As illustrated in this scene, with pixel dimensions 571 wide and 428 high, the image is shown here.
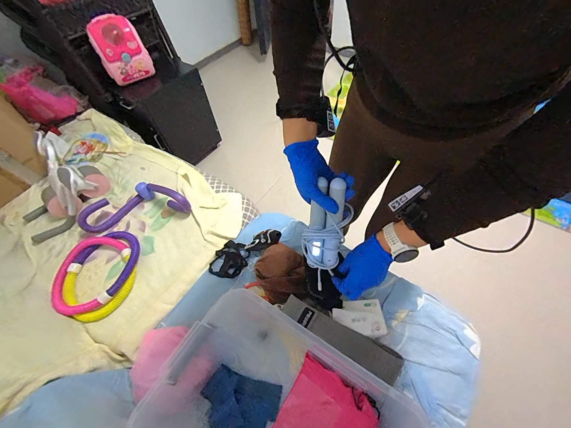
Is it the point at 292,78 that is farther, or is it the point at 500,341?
the point at 500,341

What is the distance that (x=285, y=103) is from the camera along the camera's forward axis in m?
0.422

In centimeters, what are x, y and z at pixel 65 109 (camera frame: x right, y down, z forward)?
(-110.5, -52.3, 124.2)

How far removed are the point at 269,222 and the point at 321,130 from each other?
490mm

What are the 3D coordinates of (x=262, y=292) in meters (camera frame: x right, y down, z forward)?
(-0.069, 0.240, 0.753)

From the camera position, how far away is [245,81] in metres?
2.222

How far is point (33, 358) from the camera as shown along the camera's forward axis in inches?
21.59

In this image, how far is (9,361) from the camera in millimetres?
510

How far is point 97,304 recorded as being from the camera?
747 mm

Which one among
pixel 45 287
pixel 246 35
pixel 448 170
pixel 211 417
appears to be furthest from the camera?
pixel 246 35

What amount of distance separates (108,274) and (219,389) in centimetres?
54.2

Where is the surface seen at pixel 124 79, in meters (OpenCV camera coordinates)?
(-0.780, -0.650, 1.196)

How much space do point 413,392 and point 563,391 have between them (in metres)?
0.946

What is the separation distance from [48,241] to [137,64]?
87.6 centimetres

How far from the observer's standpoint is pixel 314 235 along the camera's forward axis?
1.522 feet

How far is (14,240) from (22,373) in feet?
2.032

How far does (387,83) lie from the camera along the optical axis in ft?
1.229

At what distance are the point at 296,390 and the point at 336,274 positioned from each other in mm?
342

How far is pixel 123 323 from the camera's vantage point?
28.66 inches

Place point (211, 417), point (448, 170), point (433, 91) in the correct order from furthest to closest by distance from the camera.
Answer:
point (211, 417) → point (448, 170) → point (433, 91)

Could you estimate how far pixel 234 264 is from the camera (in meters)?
0.802

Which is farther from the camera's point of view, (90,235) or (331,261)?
(90,235)
